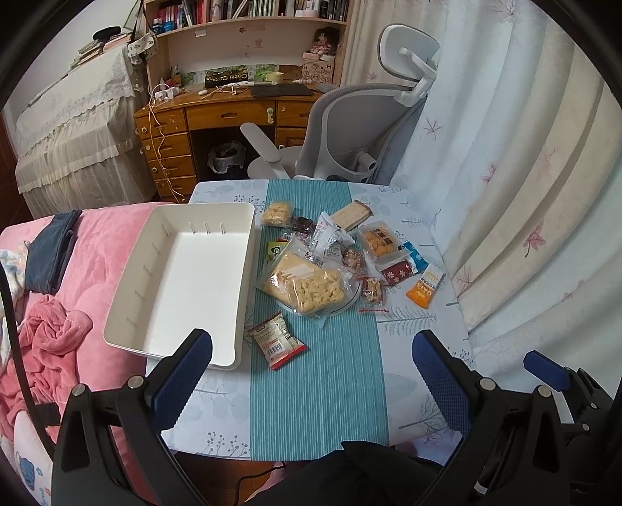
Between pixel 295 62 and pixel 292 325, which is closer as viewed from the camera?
pixel 292 325

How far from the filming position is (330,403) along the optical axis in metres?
0.345

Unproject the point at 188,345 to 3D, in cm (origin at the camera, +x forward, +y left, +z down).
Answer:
(9.0, 5.2, 3.5)

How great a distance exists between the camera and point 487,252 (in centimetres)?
37.4

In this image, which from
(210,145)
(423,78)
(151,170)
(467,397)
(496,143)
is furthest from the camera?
(210,145)

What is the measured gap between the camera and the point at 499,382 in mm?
332

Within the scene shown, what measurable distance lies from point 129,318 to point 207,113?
3.621 feet

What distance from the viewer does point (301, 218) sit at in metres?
0.544

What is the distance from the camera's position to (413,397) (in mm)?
356

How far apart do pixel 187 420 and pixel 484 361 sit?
1.863 ft

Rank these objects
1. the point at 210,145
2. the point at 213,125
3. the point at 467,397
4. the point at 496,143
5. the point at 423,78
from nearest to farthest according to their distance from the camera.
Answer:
the point at 467,397 < the point at 496,143 < the point at 423,78 < the point at 213,125 < the point at 210,145

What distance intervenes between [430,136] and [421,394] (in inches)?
23.96

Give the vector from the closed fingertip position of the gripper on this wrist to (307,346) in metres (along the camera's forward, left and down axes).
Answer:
(0.268, 0.004, 0.109)

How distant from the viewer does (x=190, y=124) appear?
3.337 feet

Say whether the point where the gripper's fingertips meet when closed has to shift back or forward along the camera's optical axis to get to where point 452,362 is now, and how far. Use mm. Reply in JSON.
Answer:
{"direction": "back", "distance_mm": 53}

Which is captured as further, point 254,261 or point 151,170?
point 151,170

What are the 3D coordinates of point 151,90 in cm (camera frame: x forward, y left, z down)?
(92.6, 97.3, -106.4)

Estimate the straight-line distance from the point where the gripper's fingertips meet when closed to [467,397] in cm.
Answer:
9.0

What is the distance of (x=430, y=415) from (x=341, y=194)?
22.69 inches

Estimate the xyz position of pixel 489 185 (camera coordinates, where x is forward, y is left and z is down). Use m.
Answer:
(0.335, -0.334, -0.145)

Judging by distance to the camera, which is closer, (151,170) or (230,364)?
(230,364)

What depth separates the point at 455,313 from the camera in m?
0.461

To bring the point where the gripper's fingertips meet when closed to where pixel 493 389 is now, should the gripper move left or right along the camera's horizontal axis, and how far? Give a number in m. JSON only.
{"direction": "right", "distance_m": 0.067}

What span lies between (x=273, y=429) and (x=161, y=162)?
1490 mm

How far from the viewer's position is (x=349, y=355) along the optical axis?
0.396m

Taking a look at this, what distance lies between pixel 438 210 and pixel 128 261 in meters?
0.735

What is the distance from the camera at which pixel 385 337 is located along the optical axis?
0.420 meters
